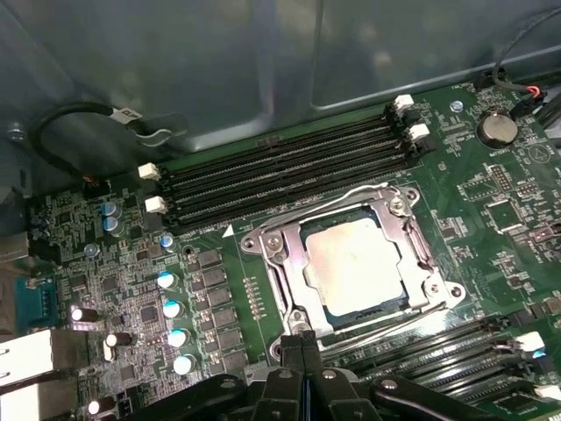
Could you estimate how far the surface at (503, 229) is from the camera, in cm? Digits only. 18.8
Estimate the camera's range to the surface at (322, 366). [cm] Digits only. 12.0
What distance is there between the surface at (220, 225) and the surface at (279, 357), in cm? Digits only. 7.4
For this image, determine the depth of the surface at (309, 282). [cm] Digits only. 17.3
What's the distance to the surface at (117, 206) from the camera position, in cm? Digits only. 18.7
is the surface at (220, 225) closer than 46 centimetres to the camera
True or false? True.
